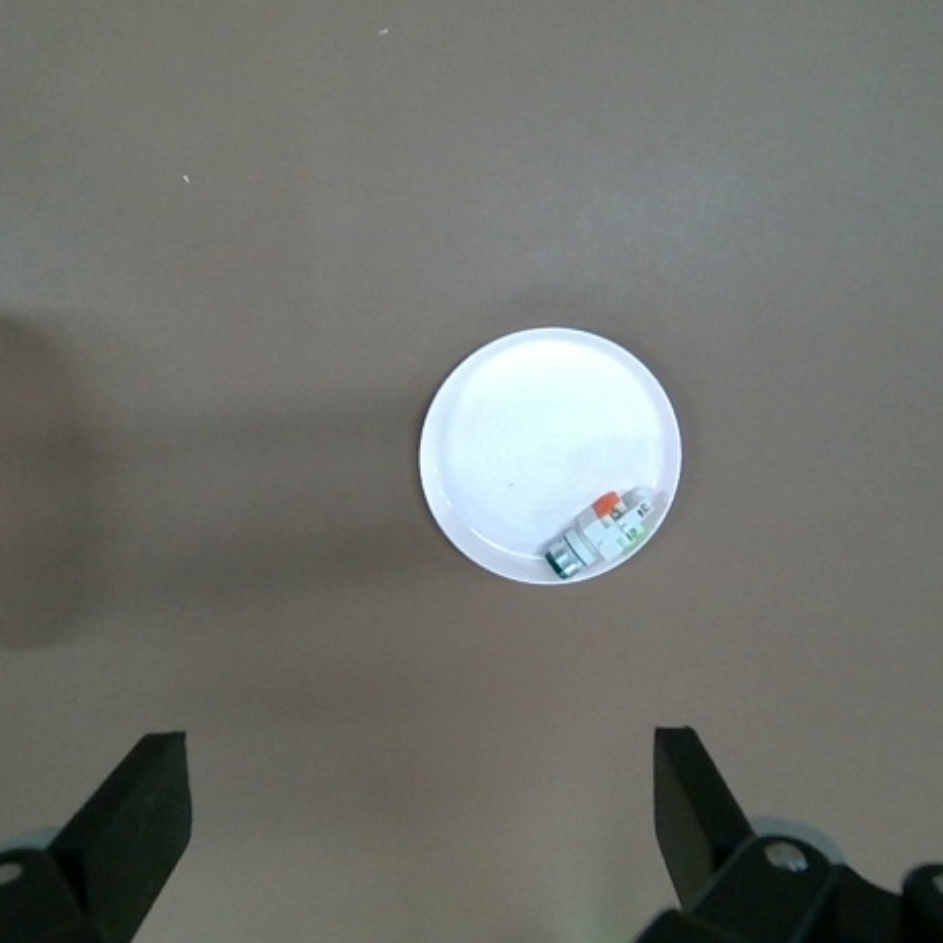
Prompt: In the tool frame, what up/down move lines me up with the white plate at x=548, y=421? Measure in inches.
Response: 1.5 up

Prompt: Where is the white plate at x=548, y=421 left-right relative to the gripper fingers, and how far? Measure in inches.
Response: 2.7 to the right

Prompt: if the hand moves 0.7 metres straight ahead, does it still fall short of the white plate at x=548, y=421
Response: Nope.

